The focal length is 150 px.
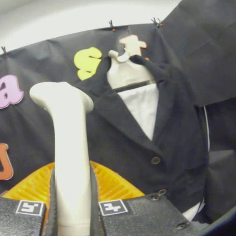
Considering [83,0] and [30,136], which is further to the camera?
[83,0]

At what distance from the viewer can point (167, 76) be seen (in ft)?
1.33

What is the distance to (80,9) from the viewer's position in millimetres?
856

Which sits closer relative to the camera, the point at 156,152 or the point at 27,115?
the point at 156,152

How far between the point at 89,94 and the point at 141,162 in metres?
0.24

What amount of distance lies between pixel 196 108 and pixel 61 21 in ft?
3.55

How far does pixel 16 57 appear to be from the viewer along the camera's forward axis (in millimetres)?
693

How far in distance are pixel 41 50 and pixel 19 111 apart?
46.4 centimetres

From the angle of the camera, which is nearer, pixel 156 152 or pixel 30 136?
pixel 156 152

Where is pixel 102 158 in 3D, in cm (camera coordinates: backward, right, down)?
(-35.1, -3.3, 11.2)

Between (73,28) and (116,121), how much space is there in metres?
0.92

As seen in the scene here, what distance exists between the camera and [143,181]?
0.35 meters

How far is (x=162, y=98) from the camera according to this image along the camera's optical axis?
39.4 cm

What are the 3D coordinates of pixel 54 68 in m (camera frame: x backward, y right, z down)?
(-0.778, -0.371, -0.338)

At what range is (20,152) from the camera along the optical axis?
2.270 ft

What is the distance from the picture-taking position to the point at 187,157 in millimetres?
380

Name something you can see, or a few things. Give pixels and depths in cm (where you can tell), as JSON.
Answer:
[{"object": "white hanger", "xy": [126, 70]}, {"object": "white shirt", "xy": [142, 108], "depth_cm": 38.9}, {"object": "dark jacket", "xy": [167, 137], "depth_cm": 37.8}, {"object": "cream-white garment steamer", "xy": [70, 150]}]

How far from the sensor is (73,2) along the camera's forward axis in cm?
84.9
